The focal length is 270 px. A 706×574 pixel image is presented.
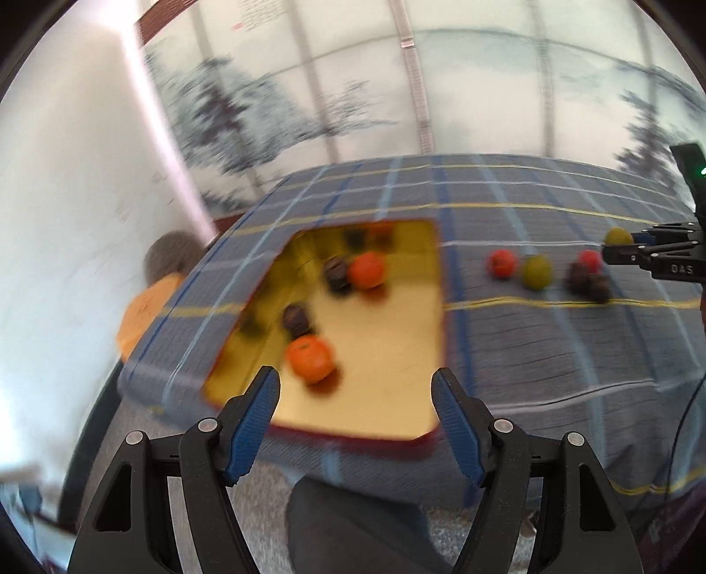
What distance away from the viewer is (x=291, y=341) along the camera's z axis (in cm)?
26.8

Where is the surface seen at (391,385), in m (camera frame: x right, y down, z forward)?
(0.030, 0.070, 0.209)

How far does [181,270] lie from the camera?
142.0 centimetres

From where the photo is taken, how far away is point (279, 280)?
0.29 m

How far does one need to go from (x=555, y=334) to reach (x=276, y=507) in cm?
85.8

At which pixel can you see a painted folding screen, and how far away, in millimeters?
(397, 88), 775 millimeters

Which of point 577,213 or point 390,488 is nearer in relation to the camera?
point 390,488

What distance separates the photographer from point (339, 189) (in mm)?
544

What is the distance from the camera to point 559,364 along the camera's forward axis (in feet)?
0.57

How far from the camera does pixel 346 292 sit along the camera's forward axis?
0.995 ft

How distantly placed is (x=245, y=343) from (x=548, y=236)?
1.287 feet

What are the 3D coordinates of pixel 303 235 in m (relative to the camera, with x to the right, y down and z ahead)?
(-0.063, -0.078, 0.326)

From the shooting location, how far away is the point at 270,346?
26.5cm

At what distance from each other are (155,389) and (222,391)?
145 mm

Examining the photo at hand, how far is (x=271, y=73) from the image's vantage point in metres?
0.90

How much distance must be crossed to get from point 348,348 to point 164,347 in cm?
26.4

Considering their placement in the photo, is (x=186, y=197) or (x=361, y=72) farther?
(x=186, y=197)

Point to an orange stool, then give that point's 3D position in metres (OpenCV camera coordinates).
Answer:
(141,305), at (-0.751, 0.024, 0.745)

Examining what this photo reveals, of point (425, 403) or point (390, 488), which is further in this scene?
point (425, 403)
